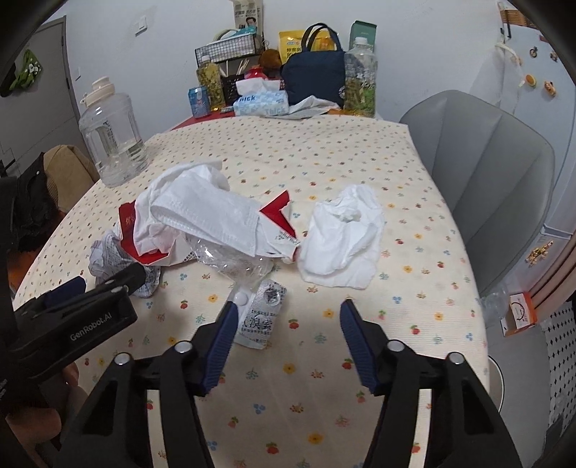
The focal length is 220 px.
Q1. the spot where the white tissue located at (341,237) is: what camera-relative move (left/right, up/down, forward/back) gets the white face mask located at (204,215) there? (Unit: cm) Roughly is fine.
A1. right: 10 cm, then down: 1 cm, then forward: 4 cm

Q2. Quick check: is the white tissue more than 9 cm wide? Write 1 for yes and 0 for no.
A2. 0

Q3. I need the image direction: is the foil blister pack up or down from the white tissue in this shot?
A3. down

